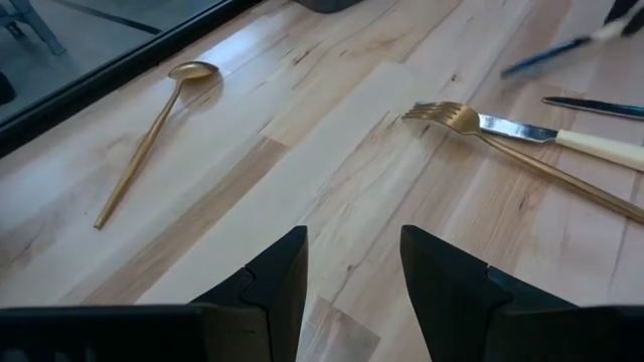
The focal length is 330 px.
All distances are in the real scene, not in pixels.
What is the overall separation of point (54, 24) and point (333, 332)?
3503mm

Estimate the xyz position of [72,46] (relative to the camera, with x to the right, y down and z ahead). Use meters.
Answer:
(-1.808, -0.985, 2.312)

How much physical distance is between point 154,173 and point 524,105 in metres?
0.312

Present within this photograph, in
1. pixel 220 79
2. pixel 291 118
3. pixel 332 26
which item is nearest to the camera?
pixel 291 118

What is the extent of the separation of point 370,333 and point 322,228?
0.071m

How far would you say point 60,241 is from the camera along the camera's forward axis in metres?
0.230

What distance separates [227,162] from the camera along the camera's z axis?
0.264 metres

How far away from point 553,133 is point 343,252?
0.596 ft

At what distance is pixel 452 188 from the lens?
0.740 feet

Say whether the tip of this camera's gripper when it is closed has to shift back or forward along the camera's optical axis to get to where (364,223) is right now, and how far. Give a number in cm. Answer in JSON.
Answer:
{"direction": "forward", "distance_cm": 10.6}

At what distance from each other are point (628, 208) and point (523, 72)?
152 millimetres

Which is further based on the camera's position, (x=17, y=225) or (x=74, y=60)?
(x=74, y=60)

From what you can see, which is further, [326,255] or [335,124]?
[335,124]

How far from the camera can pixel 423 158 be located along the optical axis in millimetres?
245

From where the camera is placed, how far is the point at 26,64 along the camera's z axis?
86.78 inches

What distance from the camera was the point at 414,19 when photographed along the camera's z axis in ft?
1.246

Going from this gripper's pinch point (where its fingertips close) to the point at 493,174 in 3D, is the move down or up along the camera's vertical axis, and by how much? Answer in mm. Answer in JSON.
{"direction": "up", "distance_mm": 26}

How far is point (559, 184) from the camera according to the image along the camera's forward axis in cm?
21.8

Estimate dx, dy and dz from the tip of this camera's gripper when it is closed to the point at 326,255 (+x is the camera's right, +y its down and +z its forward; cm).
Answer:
(-0.9, 2.6, 9.4)

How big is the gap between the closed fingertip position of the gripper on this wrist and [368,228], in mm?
105

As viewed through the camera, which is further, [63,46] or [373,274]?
[63,46]

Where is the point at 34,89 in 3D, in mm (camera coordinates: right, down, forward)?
(-1801, -584, 2001)

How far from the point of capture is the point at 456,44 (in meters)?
0.337

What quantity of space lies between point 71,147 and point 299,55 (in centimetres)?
23.7

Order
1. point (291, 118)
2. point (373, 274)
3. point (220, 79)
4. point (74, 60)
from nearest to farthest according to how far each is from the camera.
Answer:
point (373, 274) → point (291, 118) → point (220, 79) → point (74, 60)

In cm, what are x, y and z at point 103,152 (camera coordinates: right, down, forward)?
(-19.7, -2.8, 28.7)

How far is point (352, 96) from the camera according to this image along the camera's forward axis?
301mm
